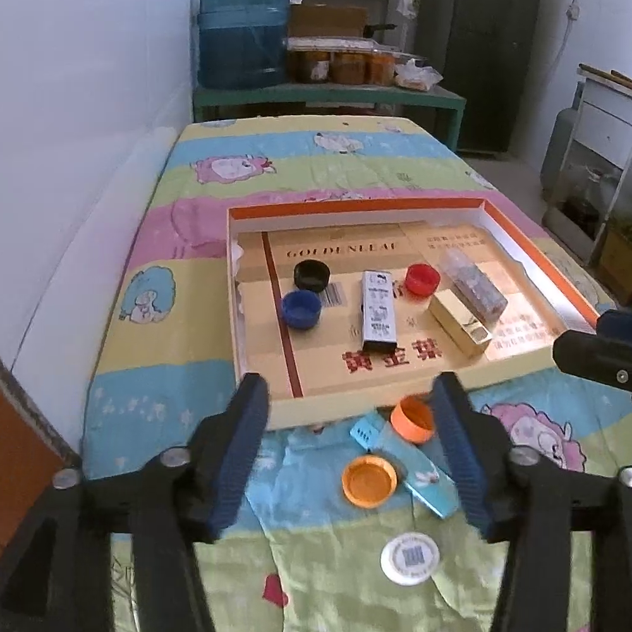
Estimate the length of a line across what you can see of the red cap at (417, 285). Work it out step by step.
Actual span ≈ 3.5 cm
Opposite edges: (410, 298), (430, 265)
Span in pixels = √((430 − 410)² + (298 − 265)²) = 39 px
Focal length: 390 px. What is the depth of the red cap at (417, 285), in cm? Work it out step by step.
Distance = focal length × actual span ÷ span in pixels = 390 × 3.5 ÷ 39 = 35.0 cm
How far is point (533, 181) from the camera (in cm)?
207.8
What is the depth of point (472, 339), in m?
0.282
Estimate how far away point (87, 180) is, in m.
0.261
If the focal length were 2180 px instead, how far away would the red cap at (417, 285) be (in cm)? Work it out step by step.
Distance = focal length × actual span ÷ span in pixels = 2180 × 3.5 ÷ 39 = 195.6 cm
